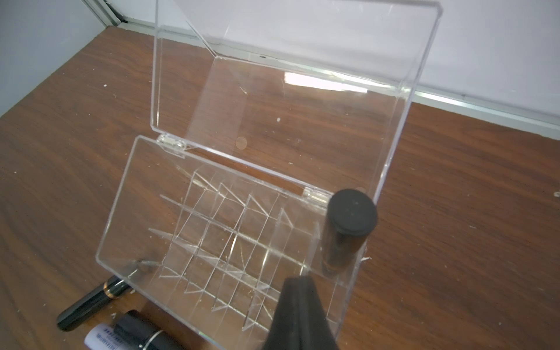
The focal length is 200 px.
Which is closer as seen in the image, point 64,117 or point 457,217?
point 457,217

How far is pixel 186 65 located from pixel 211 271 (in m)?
0.344

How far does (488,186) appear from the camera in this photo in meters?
0.204

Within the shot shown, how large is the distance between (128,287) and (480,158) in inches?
15.56

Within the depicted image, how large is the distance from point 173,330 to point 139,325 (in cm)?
2.9

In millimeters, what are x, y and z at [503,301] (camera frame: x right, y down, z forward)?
(180, 100, 163)

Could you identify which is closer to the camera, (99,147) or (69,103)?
(99,147)

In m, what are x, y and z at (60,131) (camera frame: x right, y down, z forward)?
(-0.384, -0.067, 0.327)

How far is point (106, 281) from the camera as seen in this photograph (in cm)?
19.6

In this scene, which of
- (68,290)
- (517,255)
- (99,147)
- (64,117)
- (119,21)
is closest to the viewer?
(517,255)

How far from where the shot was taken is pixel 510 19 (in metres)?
0.180

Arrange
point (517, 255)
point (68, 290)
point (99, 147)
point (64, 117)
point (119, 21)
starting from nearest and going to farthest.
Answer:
point (517, 255) → point (68, 290) → point (99, 147) → point (64, 117) → point (119, 21)

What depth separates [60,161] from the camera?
0.982ft

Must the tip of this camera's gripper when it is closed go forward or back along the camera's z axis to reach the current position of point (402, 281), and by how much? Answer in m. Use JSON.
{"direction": "forward", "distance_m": 0.082}

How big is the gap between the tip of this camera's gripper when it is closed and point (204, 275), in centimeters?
14.5

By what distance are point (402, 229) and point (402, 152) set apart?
0.278 feet

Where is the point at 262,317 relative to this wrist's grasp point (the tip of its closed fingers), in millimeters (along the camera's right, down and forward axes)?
(-25, 72, 83)

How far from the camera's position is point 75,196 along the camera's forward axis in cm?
26.7

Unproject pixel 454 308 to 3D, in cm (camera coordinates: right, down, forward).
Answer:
(14.0, 10.6, 16.5)

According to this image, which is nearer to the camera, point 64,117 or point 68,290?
point 68,290

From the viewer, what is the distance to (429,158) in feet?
0.733

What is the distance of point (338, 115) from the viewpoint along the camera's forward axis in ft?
0.859

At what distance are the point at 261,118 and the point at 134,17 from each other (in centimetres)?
42.9

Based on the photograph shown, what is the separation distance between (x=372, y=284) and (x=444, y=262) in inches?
2.71

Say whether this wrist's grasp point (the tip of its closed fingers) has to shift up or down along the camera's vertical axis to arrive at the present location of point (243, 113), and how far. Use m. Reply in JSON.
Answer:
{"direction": "up", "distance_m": 0.136}

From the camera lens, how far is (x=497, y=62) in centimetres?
21.0

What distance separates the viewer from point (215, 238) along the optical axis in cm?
21.6
